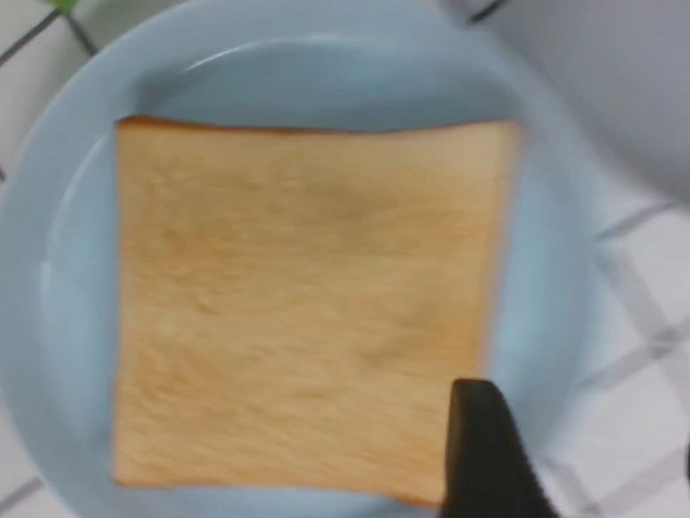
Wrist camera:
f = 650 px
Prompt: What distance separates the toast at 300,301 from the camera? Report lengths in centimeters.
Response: About 18.9 cm

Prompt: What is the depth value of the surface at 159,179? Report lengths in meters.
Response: About 0.190 m

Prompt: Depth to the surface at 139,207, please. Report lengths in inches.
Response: About 7.5 in

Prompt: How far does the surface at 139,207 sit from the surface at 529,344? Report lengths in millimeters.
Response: About 136 mm

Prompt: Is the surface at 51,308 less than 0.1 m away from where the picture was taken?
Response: No

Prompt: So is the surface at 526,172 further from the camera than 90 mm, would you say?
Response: Yes

